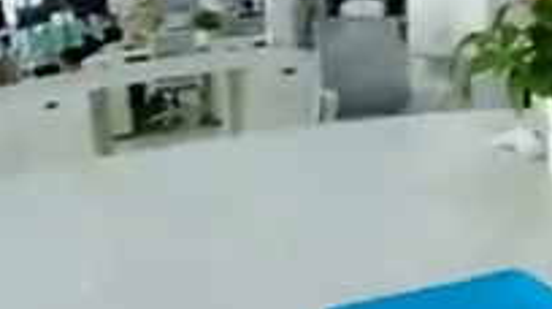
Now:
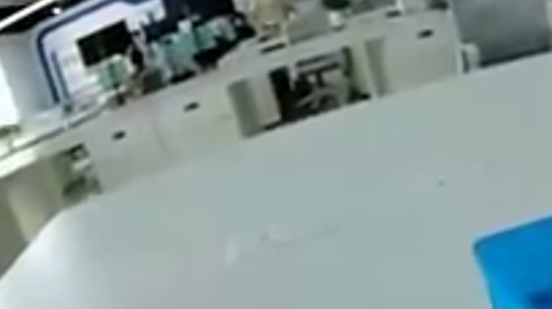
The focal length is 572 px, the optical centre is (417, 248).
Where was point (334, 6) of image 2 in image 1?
[203, 26]
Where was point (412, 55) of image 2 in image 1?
[271, 91]
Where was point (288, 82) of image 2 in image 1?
[144, 95]
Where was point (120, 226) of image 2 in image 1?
out of view
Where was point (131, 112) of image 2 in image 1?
out of view
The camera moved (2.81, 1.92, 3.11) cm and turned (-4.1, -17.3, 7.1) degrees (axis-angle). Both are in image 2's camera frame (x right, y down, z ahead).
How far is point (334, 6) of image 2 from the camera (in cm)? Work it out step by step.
Same point in image 1: (203, 26)
Lens distortion: too large to triangulate
Depth by eye ≈ 464.2 cm
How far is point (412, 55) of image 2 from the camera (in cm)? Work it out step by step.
Same point in image 1: (271, 91)
Lens distortion: too large to triangulate
Depth by eye ≈ 272.6 cm
